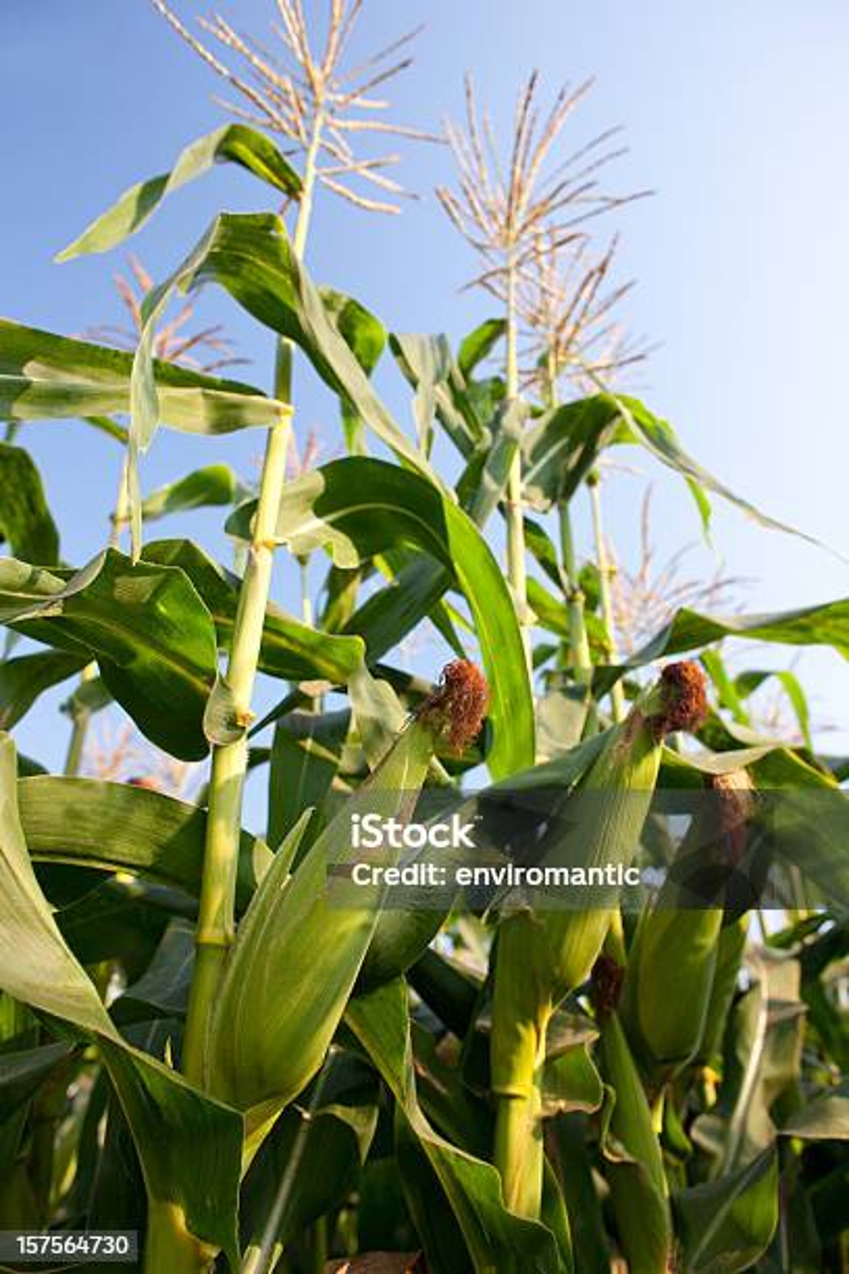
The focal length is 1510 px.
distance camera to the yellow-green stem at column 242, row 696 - 47.8 in
